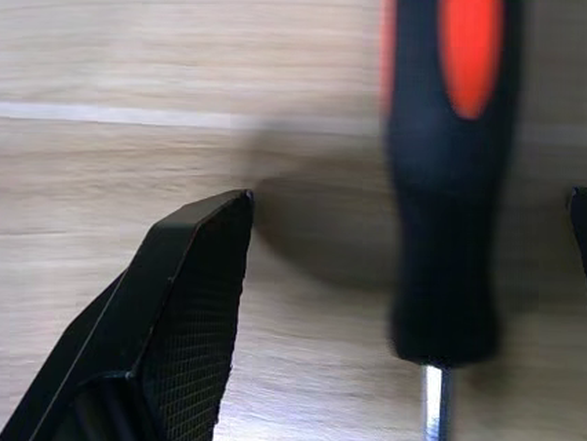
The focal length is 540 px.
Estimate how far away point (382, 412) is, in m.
0.101
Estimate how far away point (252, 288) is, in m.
0.104
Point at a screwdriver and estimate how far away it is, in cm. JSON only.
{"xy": [452, 4], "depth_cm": 8.7}
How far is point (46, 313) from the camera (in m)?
0.108
